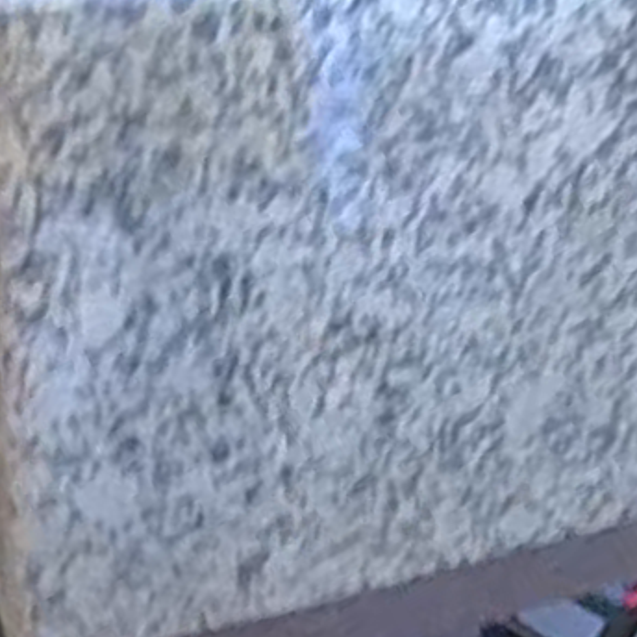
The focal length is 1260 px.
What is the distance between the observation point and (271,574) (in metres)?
0.436

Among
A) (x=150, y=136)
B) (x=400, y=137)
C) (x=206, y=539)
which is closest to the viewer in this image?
(x=150, y=136)

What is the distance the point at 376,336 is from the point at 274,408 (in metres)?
0.039

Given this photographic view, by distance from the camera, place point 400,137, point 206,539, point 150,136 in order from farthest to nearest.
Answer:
point 206,539 > point 400,137 > point 150,136

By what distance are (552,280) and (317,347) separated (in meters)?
0.083

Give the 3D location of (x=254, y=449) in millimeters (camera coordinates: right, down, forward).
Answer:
(-20, 41, 400)

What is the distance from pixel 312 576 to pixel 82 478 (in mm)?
103

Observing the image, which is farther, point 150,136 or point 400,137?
point 400,137

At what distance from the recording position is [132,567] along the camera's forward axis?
407mm

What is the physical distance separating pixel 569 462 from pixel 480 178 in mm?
140

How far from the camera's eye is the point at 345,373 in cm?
39.8

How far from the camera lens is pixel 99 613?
1.358ft

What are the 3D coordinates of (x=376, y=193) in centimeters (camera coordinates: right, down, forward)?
(1.7, -3.6, 36.3)

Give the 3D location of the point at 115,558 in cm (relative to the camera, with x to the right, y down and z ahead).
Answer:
(-6.5, 7.6, 40.2)

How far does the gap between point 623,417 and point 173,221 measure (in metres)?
0.206

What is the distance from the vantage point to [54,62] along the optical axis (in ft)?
0.990

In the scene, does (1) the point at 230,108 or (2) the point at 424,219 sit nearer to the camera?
(1) the point at 230,108

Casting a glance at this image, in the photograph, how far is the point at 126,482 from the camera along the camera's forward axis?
38.6cm

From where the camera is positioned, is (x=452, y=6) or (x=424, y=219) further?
(x=424, y=219)

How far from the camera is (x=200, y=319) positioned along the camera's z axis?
0.363 meters

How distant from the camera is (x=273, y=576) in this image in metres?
0.436

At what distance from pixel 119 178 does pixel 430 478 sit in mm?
174

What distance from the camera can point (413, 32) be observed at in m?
0.338
